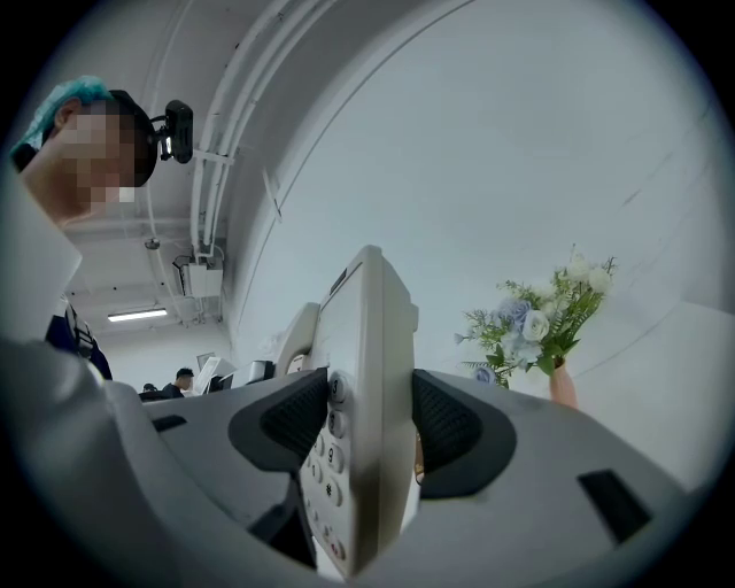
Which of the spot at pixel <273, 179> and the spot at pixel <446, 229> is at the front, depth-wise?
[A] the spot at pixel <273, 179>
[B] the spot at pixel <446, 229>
B
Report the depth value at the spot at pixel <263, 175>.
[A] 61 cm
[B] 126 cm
B
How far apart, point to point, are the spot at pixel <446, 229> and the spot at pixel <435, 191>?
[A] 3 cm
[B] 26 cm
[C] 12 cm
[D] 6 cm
C
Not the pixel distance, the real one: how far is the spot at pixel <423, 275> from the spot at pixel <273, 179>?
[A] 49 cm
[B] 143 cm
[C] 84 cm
B
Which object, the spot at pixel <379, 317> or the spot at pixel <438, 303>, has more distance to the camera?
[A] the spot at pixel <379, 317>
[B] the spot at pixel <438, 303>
B
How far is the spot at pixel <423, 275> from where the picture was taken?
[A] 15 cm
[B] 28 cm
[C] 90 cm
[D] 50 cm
D
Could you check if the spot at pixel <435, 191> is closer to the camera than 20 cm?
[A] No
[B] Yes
A
